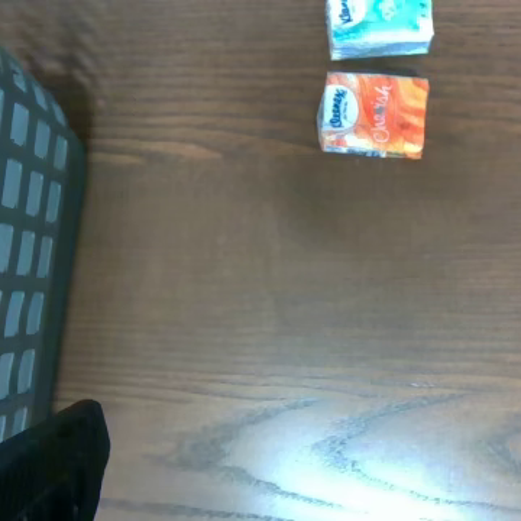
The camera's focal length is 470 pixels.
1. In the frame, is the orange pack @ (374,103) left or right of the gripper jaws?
right
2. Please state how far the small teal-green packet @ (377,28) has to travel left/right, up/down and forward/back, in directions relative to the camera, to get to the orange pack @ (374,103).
left by 0.3 centimetres, down by 5.5 centimetres, back by 0.5 centimetres
